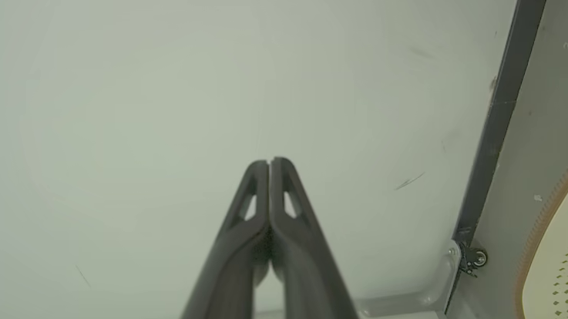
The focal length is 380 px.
Depth-wise, the spot at pixel <359, 48> or the spot at pixel <418, 122>: which comes first? Answer in a sentence.
The spot at pixel <359, 48> is the nearer one.
Can you tell me which is farther away, the spot at pixel <523, 283> or the spot at pixel <149, 207>? Tell me briefly.
The spot at pixel <149, 207>.
distance from camera to the spot at pixel <18, 8> (cm)? Tell me briefly.
Somewhere near 44.5 centimetres.
